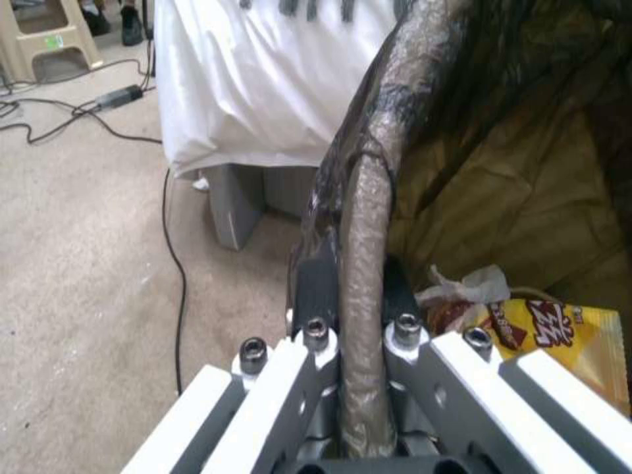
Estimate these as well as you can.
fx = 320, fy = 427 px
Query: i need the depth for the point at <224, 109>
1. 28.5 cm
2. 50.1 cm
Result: 2
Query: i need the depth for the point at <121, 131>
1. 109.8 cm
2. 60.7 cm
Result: 1
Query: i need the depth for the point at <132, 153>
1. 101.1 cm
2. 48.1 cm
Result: 1
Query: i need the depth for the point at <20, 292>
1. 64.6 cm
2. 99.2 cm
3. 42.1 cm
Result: 1
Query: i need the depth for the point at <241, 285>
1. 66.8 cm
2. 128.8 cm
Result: 1
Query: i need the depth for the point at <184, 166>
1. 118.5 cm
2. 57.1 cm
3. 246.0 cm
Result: 2
